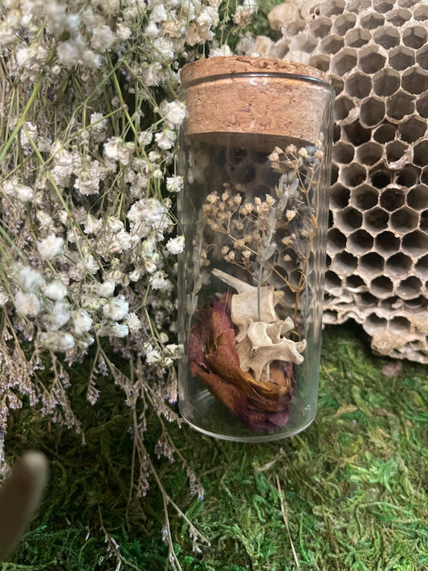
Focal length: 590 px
Question: Estimate the distance that separates the jar opening rim near (257, 75) and the cork lid near (254, 101). Give it in millimeters. Number only.
Answer: 5

Question: How long is it, the cork lid near (254, 101), in millimeters? Number only.
Answer: 28

Question: How long is the glass jar base, measured along its longest visible side, in millimeters? Number only.
Answer: 28

Question: At what distance from the camera does the cork stopper top appear, in millimeters? Number only.
Answer: 112

